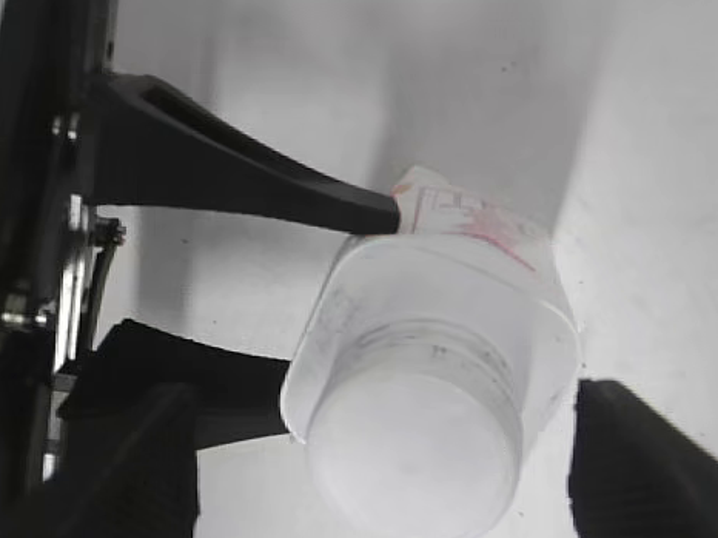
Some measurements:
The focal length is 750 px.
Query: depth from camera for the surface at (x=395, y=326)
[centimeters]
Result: 14.6 centimeters
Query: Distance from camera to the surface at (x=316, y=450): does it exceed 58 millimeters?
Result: yes
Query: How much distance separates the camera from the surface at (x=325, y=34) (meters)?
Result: 0.243 meters
